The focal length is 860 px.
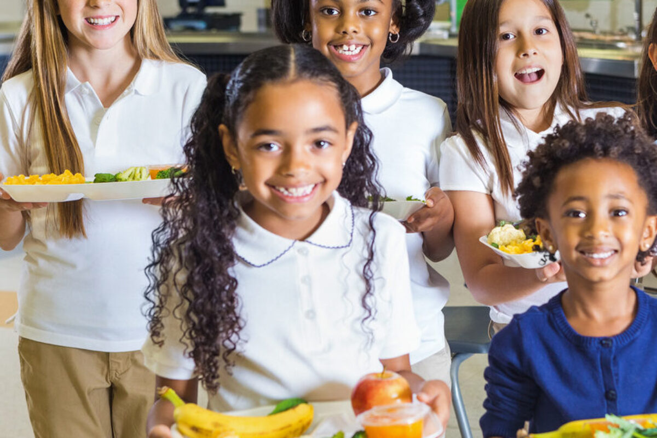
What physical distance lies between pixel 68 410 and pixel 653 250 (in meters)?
1.10

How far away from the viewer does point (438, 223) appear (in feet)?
5.42

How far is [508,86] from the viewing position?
170cm

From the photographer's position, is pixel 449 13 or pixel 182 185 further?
pixel 449 13

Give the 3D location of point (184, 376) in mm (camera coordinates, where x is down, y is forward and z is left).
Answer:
(224, 1221, 205)

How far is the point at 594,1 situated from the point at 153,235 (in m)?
5.12

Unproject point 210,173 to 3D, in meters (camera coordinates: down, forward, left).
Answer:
(-0.07, 1.26, 0.17)

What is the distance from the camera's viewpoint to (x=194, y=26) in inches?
285

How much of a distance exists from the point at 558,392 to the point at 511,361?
0.07 metres

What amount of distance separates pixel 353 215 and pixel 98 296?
630 mm

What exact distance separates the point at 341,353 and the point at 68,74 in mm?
889

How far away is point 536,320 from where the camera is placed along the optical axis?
1192mm

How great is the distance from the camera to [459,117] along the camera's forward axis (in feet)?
5.68

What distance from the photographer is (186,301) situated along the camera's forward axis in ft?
4.00

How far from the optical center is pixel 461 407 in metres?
2.14

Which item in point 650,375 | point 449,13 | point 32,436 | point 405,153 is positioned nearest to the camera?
point 650,375

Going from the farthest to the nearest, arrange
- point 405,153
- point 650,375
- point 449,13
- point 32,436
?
point 449,13, point 32,436, point 405,153, point 650,375

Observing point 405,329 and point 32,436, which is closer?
point 405,329

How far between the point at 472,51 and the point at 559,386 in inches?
31.2

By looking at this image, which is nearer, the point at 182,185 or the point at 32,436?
the point at 182,185

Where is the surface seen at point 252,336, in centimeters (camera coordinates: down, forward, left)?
(16, 119, 11)

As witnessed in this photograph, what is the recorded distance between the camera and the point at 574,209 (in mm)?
1137

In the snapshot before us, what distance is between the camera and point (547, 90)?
1.70 meters
